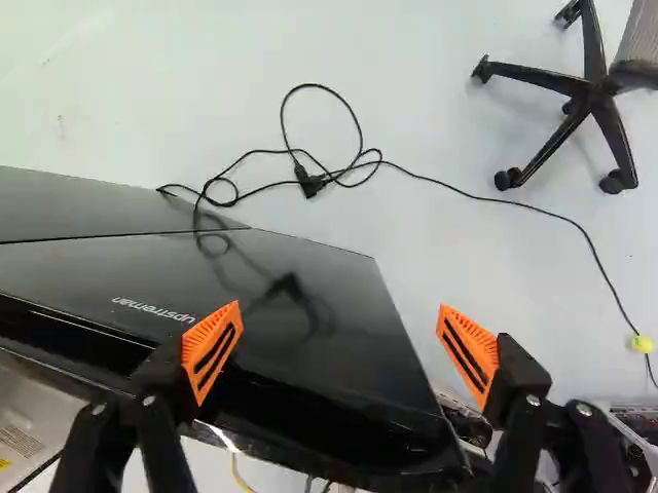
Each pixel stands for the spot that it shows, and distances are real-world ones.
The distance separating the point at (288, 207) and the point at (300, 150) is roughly 21.4 cm.
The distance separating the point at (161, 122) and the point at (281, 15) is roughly 58.6 cm.
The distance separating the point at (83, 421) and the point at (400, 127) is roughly 99.0 cm.
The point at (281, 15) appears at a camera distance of 85.5 cm.
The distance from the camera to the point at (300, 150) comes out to 90.3 cm.
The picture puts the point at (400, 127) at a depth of 87.3 cm.
